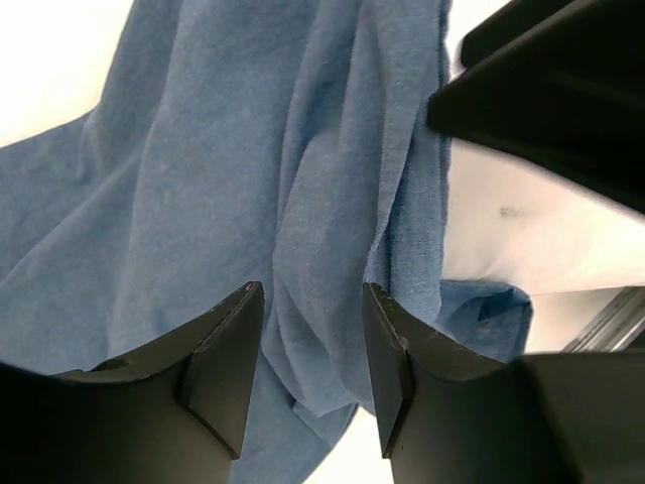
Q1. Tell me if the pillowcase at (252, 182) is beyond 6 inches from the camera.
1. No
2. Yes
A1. 2

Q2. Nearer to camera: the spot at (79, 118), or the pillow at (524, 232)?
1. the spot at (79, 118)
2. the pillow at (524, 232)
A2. 2

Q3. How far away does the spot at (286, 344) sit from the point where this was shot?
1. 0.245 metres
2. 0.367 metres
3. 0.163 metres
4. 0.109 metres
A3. 1

